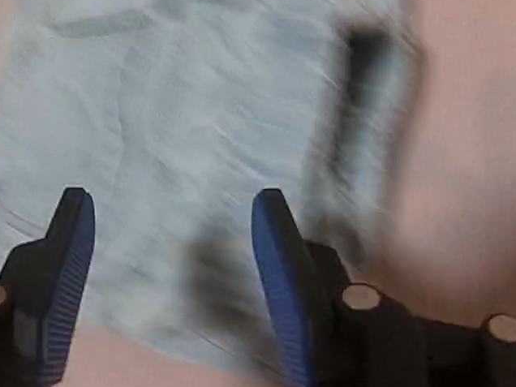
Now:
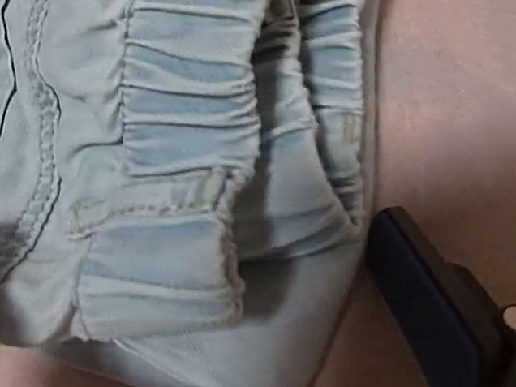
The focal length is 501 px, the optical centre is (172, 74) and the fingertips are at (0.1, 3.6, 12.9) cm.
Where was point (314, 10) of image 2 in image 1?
[350, 122]
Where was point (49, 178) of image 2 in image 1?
[160, 228]
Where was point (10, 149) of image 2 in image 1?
[131, 206]
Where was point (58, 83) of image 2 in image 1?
[168, 162]
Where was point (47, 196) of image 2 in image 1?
[160, 239]
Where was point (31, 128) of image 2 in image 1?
[146, 192]
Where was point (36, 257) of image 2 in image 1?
[148, 277]
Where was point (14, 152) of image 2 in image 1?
[134, 208]
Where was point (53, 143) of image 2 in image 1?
[163, 204]
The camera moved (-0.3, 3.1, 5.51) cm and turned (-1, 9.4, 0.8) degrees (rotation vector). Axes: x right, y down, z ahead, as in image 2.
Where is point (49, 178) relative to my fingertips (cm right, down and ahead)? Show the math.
Match in image 1: (160, 228)
Lens distortion: too large to triangulate
Estimated depth ~ 12.3 cm
Right of the camera ~ -3.2 cm
Down from the camera ~ 2.7 cm
Offset = (right, down, depth) - fingertips = (-3.2, 2.7, 12.3) - (0.1, 3.6, 12.9) = (-3.3, -0.9, -0.6) cm
Between the fingers? maybe
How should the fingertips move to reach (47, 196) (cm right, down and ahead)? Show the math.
Match in image 1: (160, 239)
Lens distortion: too large to triangulate
Estimated depth ~ 12.1 cm
Right of the camera ~ -3.2 cm
Down from the camera ~ 3.1 cm
Offset = (right, down, depth) - fingertips = (-3.2, 3.1, 12.1) - (0.1, 3.6, 12.9) = (-3.3, -0.5, -0.8) cm
Between the fingers? maybe
